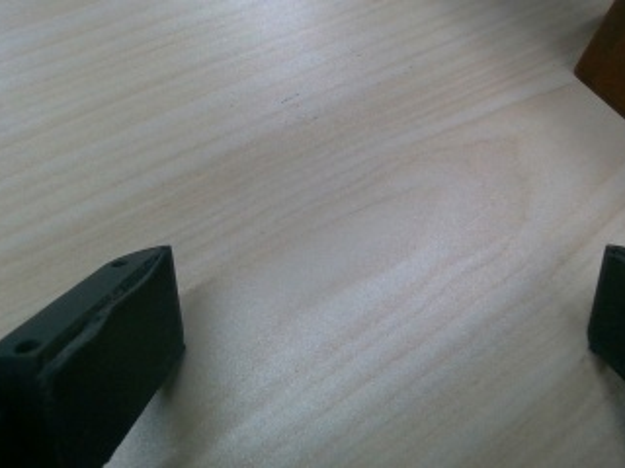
nearer the camera, the point at <383, 22> or the point at <497, 326>: point at <497, 326>
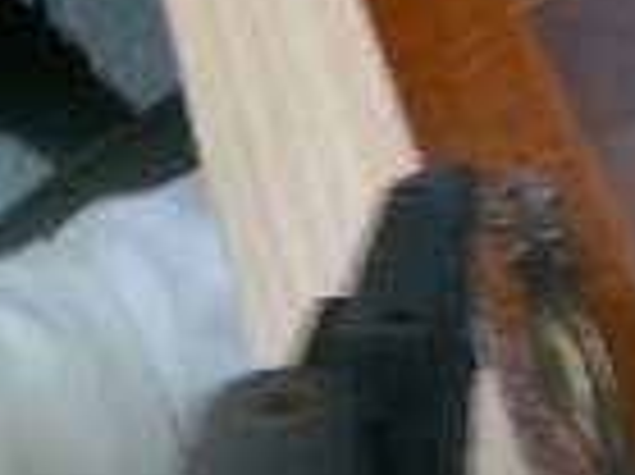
nearer the camera, the point at <162, 15> or the point at <153, 326>: point at <153, 326>
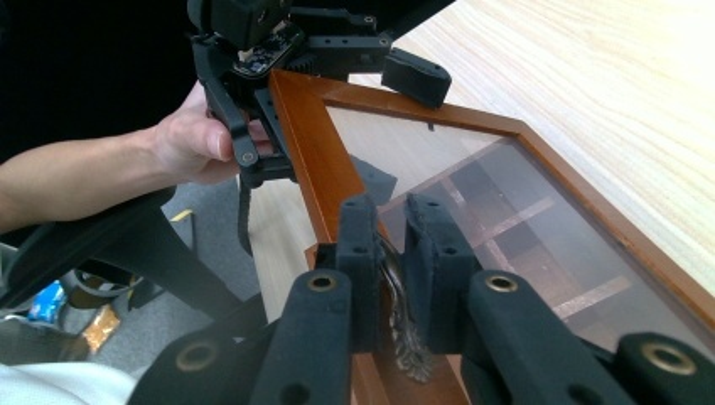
nearer the camera, the point at <176, 174> or the point at <228, 259>: point at <176, 174>
